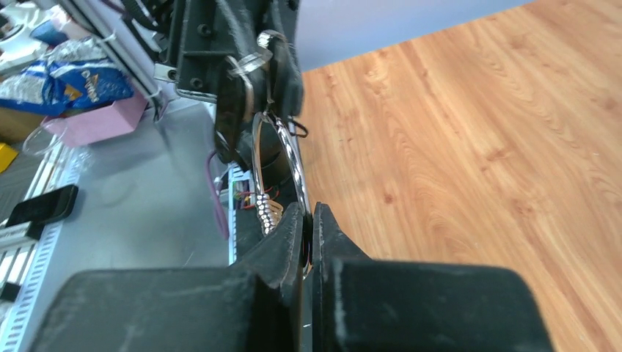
Okay, the point at 312,82 versus the point at 537,208: which one's closer to the camera?
The point at 537,208

Depth of the point at 15,77 from the viewer (m)?
Approximately 0.602m

What's the camera's distance to the point at 99,211 (m)?
Approximately 0.582m

